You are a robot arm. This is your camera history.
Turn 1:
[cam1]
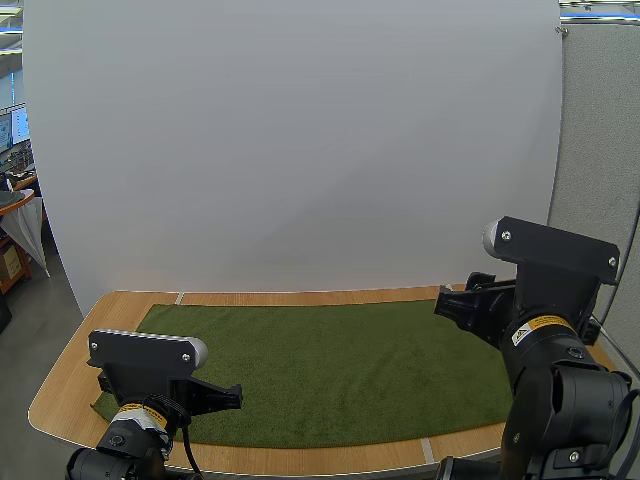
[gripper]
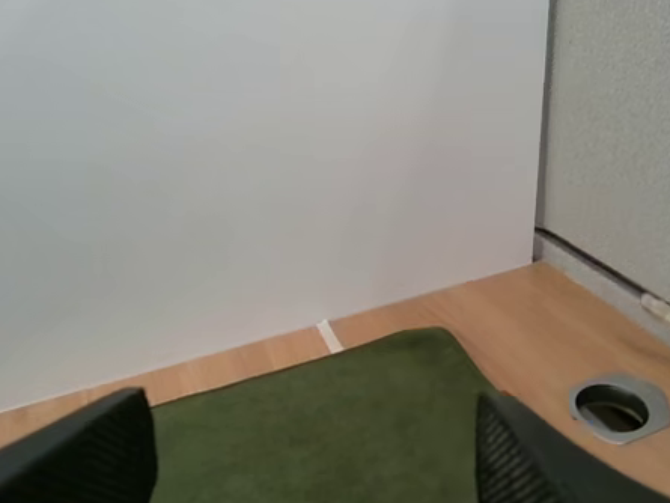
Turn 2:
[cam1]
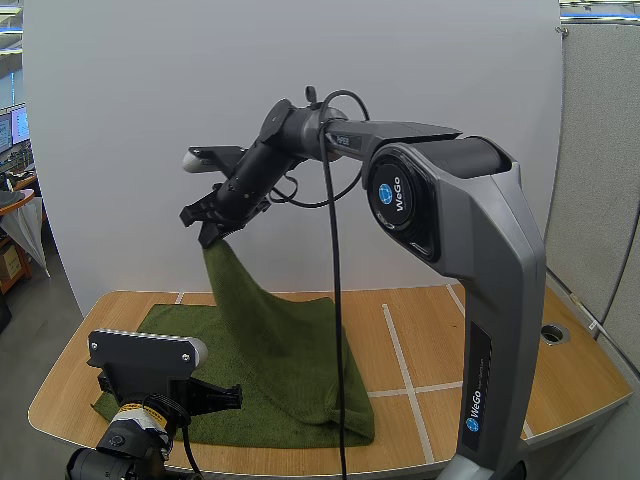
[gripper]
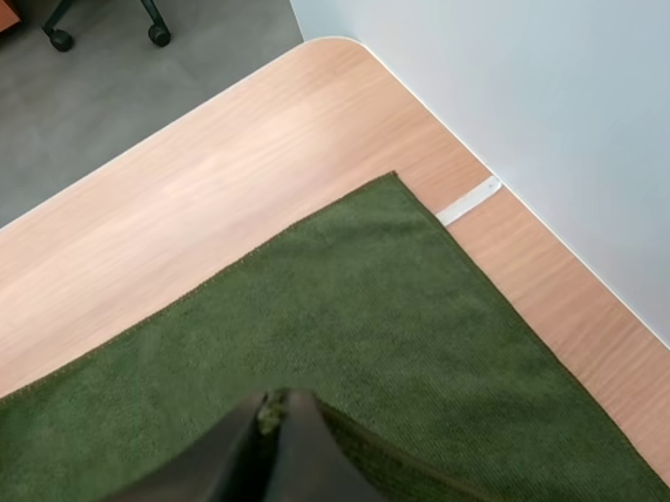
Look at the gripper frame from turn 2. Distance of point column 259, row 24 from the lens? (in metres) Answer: 1.575m
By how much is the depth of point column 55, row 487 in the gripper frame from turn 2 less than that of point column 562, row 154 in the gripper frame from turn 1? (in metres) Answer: 0.251m
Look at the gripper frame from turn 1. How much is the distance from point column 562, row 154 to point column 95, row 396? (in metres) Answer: 0.504m
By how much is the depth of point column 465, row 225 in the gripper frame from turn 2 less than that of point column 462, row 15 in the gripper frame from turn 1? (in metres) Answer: 0.142m
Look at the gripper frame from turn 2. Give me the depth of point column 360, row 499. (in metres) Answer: 0.065m
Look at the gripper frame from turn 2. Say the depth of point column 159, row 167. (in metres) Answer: 0.445m
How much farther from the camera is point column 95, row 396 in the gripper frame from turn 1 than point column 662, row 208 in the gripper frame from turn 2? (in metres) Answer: 0.295m
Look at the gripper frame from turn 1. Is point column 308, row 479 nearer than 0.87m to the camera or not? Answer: yes
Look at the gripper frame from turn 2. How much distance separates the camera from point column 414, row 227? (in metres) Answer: 0.365m
